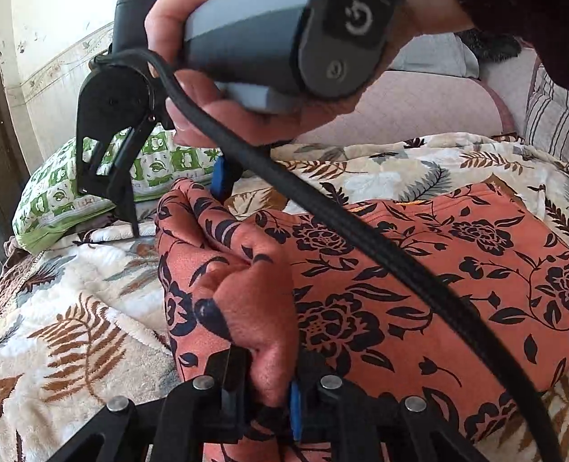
Q1. depth from camera for the leaf-print blanket seen at [83, 309]
Roughly is fine.
A1. 24 centimeters.

Q2. Which would the camera see as farther away: the spot at [153, 264] or the orange floral garment seen at [392, 347]?
A2. The spot at [153, 264].

Q3. depth from camera for the spot at [407, 420]
Roughly is fine.
A3. 6 centimeters.

Q4. What's the depth of the spot at [365, 183] in this frame? Roughly is fine.
A4. 42 centimeters.

Q5. Depth of the spot at [103, 350] from the viewer? Roughly is fine.
A5. 19 centimeters.

